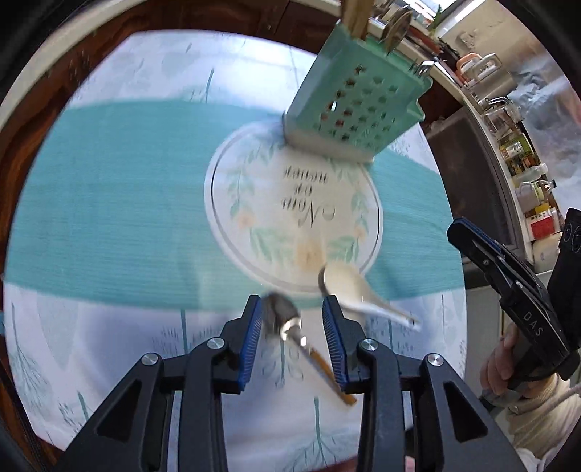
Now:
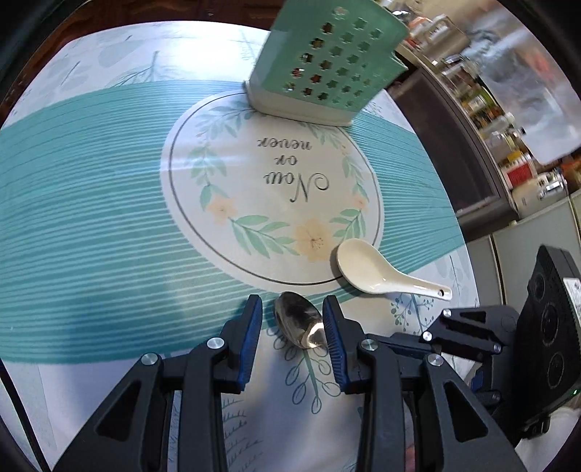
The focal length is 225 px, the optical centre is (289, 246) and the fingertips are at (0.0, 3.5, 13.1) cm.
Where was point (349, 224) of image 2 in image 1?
[343, 249]
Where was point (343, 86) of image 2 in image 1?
[363, 131]
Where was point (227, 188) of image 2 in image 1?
[252, 205]
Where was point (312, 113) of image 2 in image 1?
[335, 150]
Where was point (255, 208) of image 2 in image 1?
[270, 224]
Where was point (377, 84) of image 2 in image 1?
[396, 130]
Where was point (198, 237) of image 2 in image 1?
[223, 239]
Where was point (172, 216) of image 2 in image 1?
[208, 219]
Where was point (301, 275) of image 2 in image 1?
[293, 280]
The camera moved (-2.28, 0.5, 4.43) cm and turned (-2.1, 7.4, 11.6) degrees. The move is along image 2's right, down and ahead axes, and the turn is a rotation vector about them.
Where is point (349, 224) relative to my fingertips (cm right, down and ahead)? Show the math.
In image 1: (343, 249)
Lens distortion: small
With the camera's turn undone = (343, 249) rotated by (2.1, -7.4, -11.6) degrees = (312, 233)
Parallax in x = 312 - 349 = -37 px
Pixels from centre = 312 - 289 = 23 px
Depth = (focal length * move right - pixels from centre * move ahead) / parallax = (225 * (-2.28) - 23 * 4.43) / (-37) = (-513 - 101.89) / (-37) = -614.89 / (-37) = 16.6 cm
Right of the camera: about 4.6 cm
Down from the camera: about -1.7 cm
Offset = (right, down, depth) - fingertips = (4.6, -1.7, 16.6) - (0.0, 3.5, 13.1) = (4.6, -5.2, 3.5) cm
Would the fingertips close on that exact spot? no
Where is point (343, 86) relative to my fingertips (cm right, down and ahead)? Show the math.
In image 1: (363, 131)
Lens distortion: too large to triangulate
Estimated depth: about 15.2 cm
Right of the camera: about 4.7 cm
Down from the camera: about -13.7 cm
Offset = (right, down, depth) - fingertips = (4.7, -13.7, 15.2) - (0.0, 3.5, 13.1) = (4.7, -17.2, 2.1) cm
Would the fingertips close on that exact spot? no
